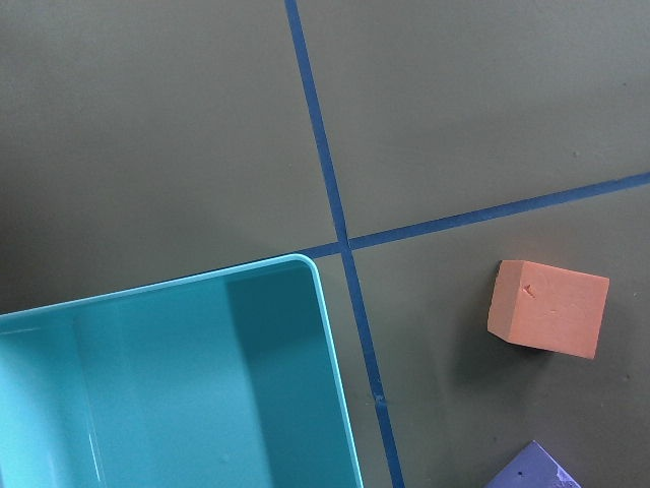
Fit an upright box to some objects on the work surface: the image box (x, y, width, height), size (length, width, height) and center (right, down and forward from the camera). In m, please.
orange cube: [488, 260, 121, 99]; [0.067, 0.059, 0.059]; [0.168, 0.048, 0.370] m

